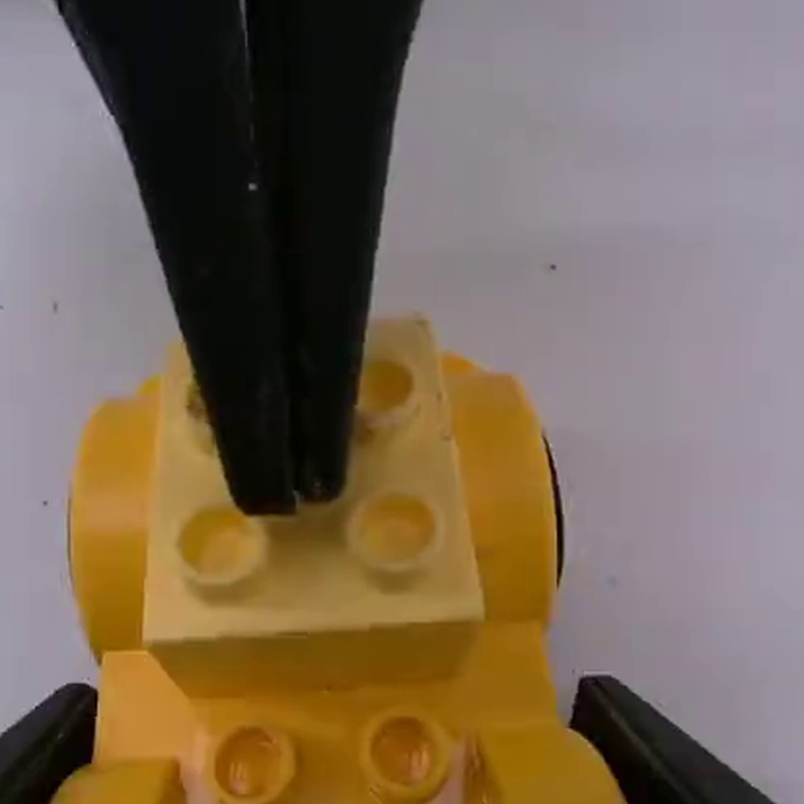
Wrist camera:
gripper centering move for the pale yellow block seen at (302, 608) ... left: 0 cm, up: 3 cm
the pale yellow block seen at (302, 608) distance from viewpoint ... 7 cm
